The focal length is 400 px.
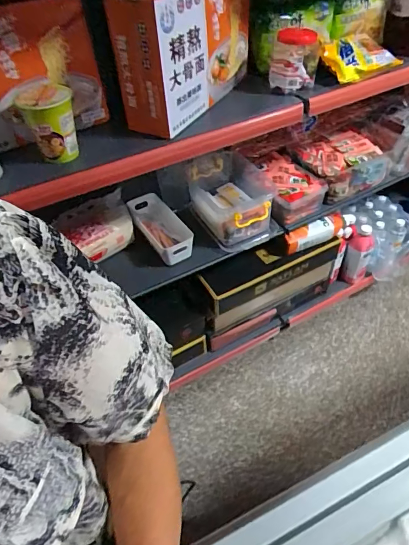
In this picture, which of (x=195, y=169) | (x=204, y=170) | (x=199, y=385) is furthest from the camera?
(x=199, y=385)

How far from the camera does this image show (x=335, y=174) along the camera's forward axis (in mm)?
1204

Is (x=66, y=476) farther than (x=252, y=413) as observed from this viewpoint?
No

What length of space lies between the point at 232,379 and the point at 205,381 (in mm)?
98

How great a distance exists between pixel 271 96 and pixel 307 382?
38.79 inches

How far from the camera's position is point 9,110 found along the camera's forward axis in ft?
2.38

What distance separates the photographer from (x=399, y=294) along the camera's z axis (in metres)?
1.68

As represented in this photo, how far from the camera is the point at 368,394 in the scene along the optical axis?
4.501ft

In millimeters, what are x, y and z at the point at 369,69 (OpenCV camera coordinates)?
(394, -486, 952)

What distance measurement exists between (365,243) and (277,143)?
0.51 m

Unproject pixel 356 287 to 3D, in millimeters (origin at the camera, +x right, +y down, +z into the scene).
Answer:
(588, 58, 1538)

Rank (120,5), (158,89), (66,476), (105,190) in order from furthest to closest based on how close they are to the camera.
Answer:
(105,190)
(158,89)
(120,5)
(66,476)

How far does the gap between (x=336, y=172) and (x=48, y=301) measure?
1.15 m

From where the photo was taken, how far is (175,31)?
684 millimetres

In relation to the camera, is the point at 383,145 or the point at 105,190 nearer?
the point at 105,190

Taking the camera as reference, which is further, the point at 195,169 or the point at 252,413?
the point at 252,413

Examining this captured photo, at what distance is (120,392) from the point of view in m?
0.27

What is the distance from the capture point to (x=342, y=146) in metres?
1.29

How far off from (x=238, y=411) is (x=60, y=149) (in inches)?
41.09

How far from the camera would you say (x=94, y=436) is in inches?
11.33

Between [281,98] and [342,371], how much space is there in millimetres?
997

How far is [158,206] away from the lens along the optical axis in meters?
1.20

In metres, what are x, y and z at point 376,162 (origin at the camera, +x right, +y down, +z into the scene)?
(0.522, -0.334, 1.204)
